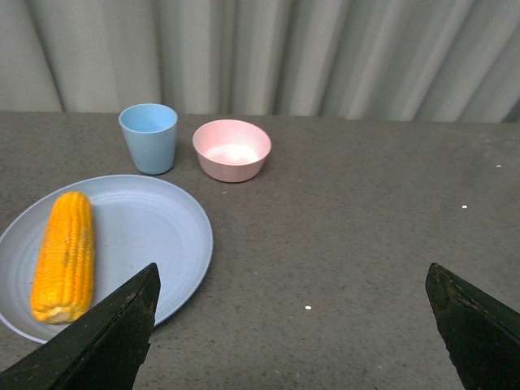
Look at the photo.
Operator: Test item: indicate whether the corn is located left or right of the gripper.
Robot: left
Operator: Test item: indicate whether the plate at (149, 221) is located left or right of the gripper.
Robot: left
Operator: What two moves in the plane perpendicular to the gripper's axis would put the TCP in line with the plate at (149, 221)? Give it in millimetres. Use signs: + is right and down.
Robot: (-150, 160)
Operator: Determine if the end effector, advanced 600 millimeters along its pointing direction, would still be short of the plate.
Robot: No
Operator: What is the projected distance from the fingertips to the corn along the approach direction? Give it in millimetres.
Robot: 144
